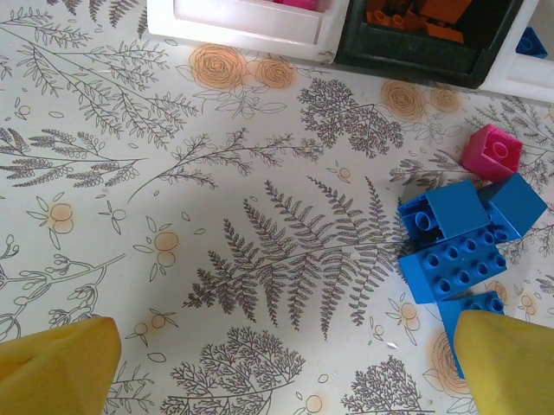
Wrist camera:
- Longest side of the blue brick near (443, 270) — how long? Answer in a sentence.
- The longest side of the blue brick near (443, 270) is approximately 65 millimeters.
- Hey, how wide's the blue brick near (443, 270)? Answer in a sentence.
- The physical width of the blue brick near (443, 270) comes out to 31 millimeters.
